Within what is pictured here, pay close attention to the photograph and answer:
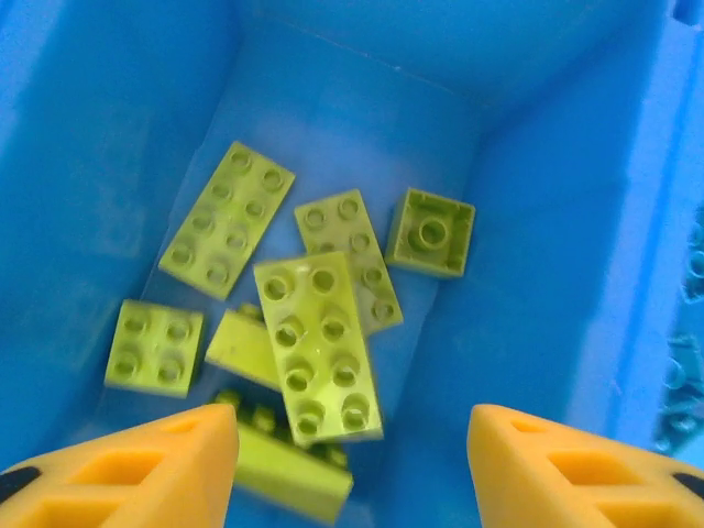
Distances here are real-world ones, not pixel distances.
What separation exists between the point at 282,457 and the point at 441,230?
0.368 ft

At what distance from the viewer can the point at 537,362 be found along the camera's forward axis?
0.372 ft

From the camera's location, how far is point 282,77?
206 mm

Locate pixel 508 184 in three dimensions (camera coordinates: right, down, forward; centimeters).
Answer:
(6.3, -3.2, 16.9)

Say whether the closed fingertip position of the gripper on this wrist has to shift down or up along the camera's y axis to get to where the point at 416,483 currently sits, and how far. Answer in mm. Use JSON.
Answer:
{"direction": "down", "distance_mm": 44}

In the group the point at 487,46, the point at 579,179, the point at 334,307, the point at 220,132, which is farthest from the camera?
the point at 220,132

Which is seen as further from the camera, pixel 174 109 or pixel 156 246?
pixel 156 246

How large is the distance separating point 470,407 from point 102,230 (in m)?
0.130

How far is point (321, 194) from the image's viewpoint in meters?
0.203

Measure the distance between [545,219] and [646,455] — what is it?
0.267 feet

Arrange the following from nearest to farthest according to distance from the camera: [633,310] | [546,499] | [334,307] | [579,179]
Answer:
[546,499] → [633,310] → [579,179] → [334,307]

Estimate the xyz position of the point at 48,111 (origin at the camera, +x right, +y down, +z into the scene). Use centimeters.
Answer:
(-6.6, -3.4, 9.5)

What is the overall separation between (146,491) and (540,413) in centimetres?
8.8

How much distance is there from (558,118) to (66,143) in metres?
0.150

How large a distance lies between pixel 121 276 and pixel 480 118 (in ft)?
0.585

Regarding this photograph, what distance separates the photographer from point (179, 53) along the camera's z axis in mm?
146

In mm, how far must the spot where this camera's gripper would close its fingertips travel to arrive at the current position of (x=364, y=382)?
59

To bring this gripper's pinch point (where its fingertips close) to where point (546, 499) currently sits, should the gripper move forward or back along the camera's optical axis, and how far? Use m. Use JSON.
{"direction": "back", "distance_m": 0.033}

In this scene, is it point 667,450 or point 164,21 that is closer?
point 164,21

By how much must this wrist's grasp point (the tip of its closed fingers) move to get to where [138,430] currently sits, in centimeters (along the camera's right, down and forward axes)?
(-3.9, -0.5, -1.7)

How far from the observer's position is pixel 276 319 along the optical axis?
15.0 cm

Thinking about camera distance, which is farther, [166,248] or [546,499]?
[166,248]

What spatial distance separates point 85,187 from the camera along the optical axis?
0.119m

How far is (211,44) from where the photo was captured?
6.68 inches

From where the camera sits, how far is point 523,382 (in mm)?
116

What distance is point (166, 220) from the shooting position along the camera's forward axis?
189mm

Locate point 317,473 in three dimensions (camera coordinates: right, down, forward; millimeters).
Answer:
(-11, 77, 159)
